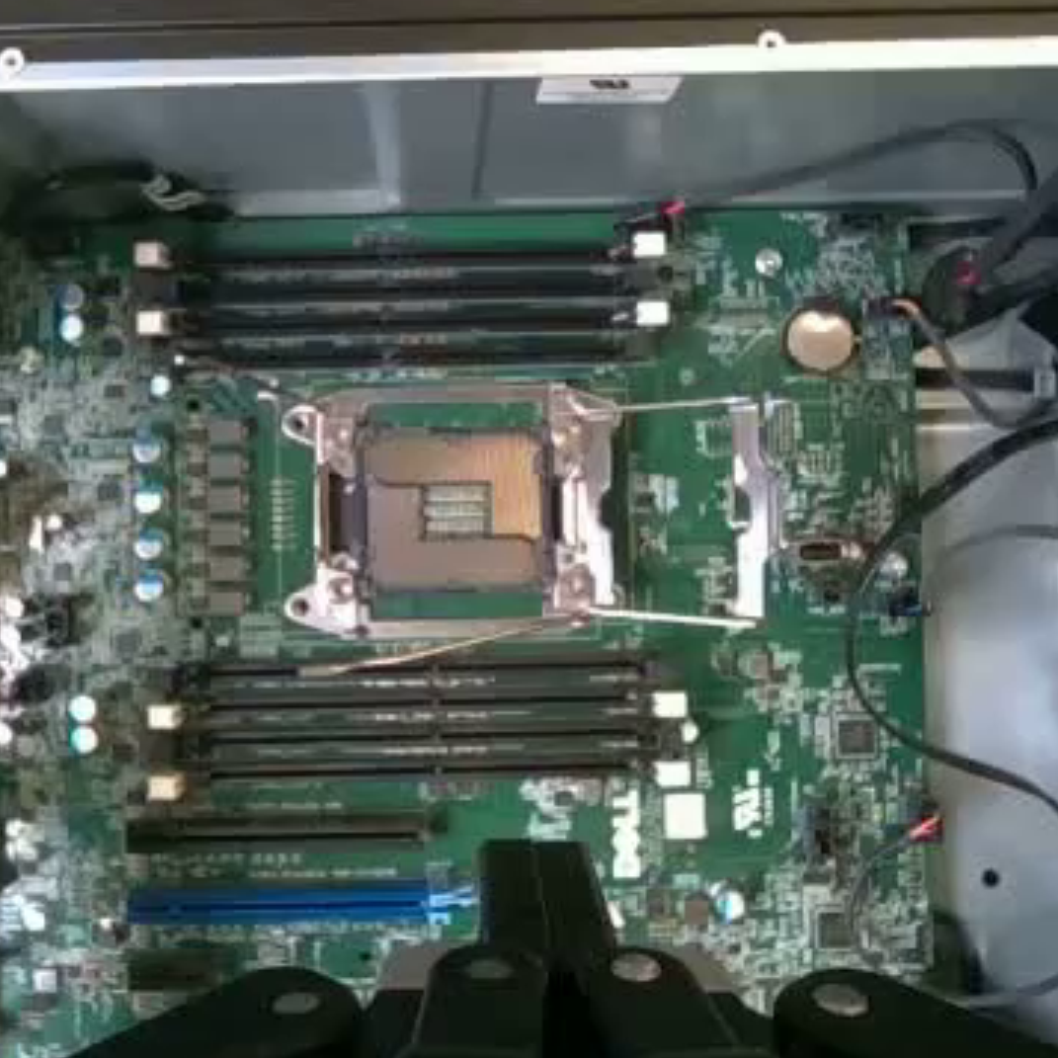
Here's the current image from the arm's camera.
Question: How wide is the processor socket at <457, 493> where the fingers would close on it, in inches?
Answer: 3.4

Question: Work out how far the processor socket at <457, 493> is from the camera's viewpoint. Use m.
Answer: 0.356

